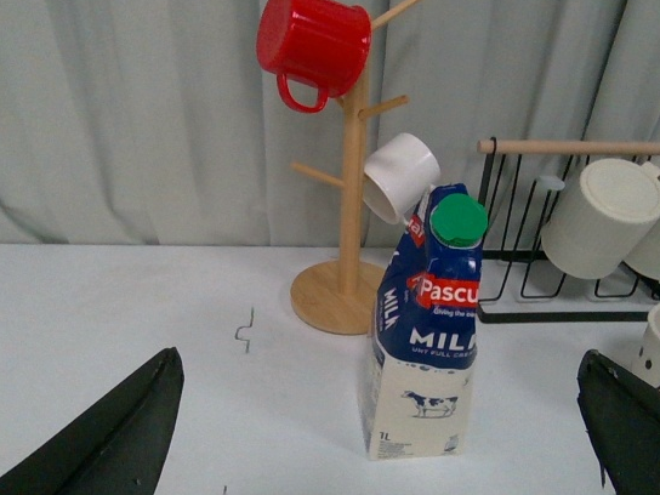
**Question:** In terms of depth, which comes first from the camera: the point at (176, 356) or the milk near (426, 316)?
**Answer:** the point at (176, 356)

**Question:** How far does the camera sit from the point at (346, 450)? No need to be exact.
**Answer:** 38 cm

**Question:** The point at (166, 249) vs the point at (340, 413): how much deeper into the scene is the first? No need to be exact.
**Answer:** 22 cm

